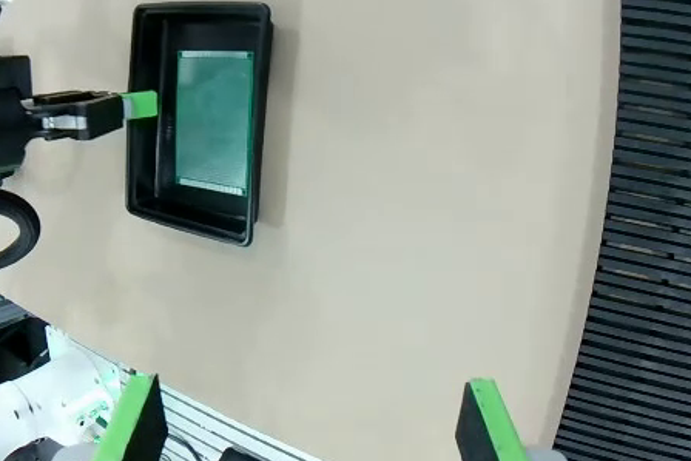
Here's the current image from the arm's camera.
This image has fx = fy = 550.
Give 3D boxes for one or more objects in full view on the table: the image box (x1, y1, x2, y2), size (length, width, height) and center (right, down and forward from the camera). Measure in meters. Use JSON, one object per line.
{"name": "black plastic tray", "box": [126, 3, 273, 245], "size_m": [0.193, 0.151, 0.033], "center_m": [-0.116, -0.091, 0.438]}

